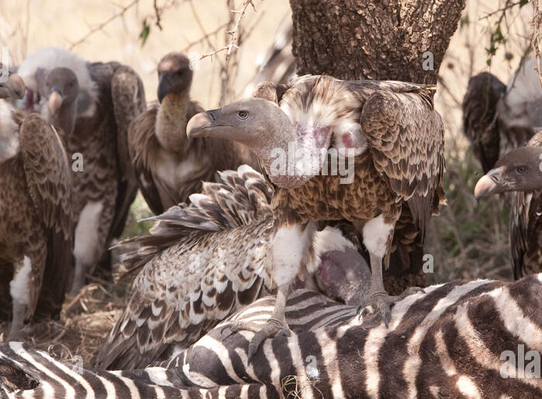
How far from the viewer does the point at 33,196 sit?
36.8ft

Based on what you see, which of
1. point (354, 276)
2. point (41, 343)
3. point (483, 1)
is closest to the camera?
point (354, 276)

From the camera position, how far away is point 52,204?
11.4 m

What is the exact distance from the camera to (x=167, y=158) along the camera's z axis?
40.6 feet

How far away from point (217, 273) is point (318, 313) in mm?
1050

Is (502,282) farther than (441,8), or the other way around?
(441,8)

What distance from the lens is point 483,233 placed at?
44.0ft

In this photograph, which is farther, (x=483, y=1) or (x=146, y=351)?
(x=483, y=1)

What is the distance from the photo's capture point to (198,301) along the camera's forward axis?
9.57 meters

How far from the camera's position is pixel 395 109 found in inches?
312

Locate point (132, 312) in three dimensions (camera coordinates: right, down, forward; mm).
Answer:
(-648, 528, 9913)

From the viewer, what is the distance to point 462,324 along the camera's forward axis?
712 cm

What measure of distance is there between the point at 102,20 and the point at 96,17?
22.9 inches

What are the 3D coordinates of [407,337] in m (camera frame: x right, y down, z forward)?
(0.48, 0.48, 7.36)

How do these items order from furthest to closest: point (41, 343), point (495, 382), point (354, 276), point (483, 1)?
point (483, 1)
point (41, 343)
point (354, 276)
point (495, 382)

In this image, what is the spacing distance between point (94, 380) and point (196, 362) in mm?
493

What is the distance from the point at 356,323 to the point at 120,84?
5.69m

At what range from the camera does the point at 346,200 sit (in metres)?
8.22

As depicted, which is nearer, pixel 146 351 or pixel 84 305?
pixel 146 351

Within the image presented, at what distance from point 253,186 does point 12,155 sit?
5.12 feet

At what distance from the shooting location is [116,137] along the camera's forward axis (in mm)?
13639

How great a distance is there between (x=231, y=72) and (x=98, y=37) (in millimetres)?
8862

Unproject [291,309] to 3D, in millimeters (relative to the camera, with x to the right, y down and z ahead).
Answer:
(84, 447, 8570)
